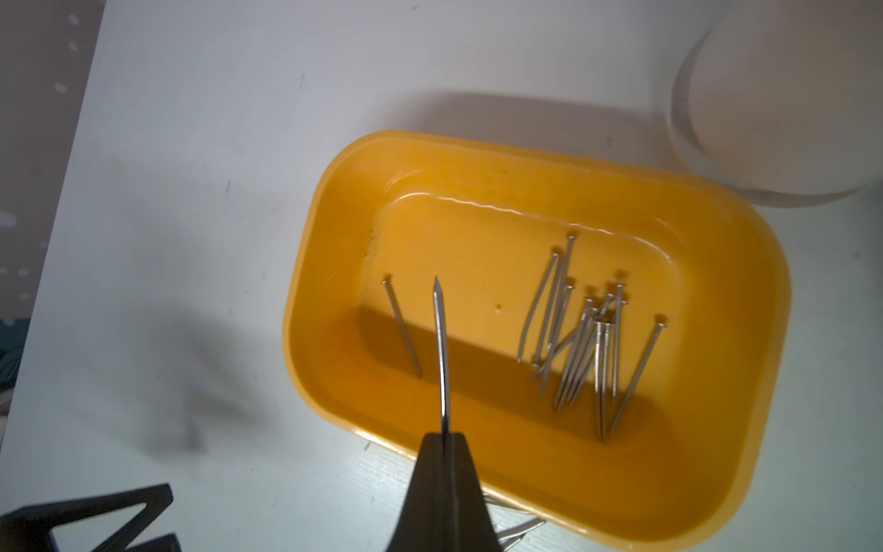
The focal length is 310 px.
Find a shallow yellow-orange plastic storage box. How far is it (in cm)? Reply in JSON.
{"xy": [424, 208], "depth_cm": 23.7}
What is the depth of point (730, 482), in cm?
13.4
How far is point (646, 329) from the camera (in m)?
0.197
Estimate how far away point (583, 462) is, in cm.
18.9
